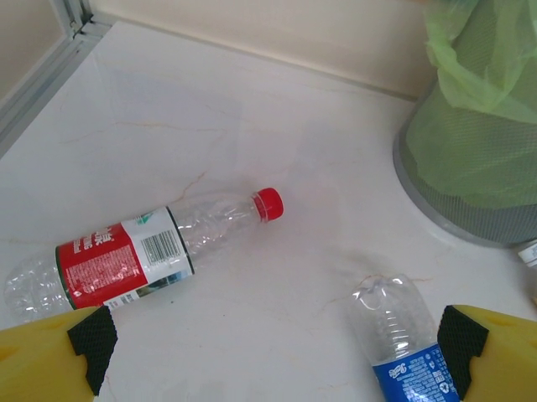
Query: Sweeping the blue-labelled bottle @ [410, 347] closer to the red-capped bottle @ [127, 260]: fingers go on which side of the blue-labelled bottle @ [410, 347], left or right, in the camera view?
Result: right
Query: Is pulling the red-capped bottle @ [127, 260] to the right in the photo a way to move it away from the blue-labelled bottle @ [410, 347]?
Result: no
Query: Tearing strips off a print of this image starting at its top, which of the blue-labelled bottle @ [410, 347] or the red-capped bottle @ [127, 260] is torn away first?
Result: the red-capped bottle
